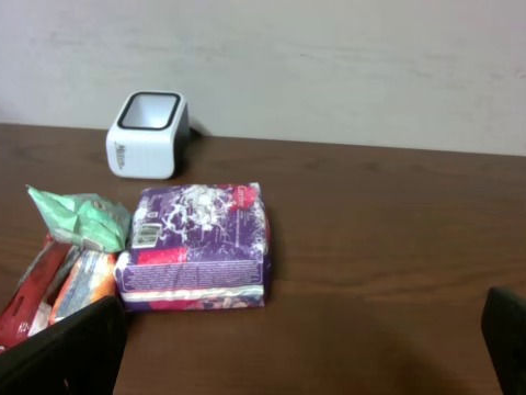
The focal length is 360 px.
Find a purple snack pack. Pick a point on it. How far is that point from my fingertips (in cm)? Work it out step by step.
Where the fingertips would meet: at (296, 326), depth ≈ 9.5 cm
Purple snack pack: at (192, 267), depth ≈ 27.0 cm
Ahead = object depth − fingertip depth = 27.0 − 9.5 = 17.5 cm
Right of the fingertips ≈ -8.0 cm
Down from the fingertips ≈ 1.9 cm
Distance = √(ahead² + right² + down²) = √(17.5² + (-8.0)² + 1.9²) = 19.3 cm
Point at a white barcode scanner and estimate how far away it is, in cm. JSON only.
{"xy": [148, 133], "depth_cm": 45.4}
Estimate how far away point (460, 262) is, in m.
0.36
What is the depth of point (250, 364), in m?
0.26
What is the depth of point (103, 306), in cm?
8.5
